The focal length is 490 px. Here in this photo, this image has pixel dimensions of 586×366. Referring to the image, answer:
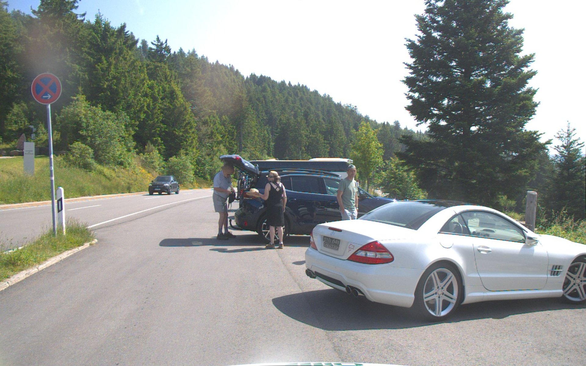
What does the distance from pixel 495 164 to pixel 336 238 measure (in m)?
14.8

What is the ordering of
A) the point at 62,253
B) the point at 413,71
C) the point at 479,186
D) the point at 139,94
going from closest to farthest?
the point at 62,253, the point at 479,186, the point at 413,71, the point at 139,94

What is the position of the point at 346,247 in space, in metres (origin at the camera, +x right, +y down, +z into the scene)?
(0.57, 0.75, 5.73)

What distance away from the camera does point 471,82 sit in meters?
18.5

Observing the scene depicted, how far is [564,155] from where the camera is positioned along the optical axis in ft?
94.4

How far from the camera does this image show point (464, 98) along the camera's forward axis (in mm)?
18805

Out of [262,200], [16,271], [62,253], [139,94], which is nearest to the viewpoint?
[16,271]

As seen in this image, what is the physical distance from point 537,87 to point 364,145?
30.2 ft

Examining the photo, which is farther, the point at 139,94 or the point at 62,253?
the point at 139,94

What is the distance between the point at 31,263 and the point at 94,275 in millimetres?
1073

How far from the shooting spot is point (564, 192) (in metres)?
28.2

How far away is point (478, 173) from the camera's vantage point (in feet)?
60.9

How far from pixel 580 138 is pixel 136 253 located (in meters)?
27.4

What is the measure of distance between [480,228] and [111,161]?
51942mm

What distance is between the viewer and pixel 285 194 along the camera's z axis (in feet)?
35.1

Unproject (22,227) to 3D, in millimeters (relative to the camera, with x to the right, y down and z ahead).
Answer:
(-7744, 1288, 13858)

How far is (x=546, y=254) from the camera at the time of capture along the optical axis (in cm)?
637

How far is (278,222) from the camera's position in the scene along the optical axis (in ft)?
34.6

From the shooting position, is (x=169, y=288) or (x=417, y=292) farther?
(x=169, y=288)

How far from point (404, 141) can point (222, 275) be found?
14469 millimetres

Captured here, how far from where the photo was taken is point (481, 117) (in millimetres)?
18638

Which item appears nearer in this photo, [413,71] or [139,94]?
[413,71]

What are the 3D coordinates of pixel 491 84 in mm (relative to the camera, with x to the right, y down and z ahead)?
(7598, -3579, 19331)
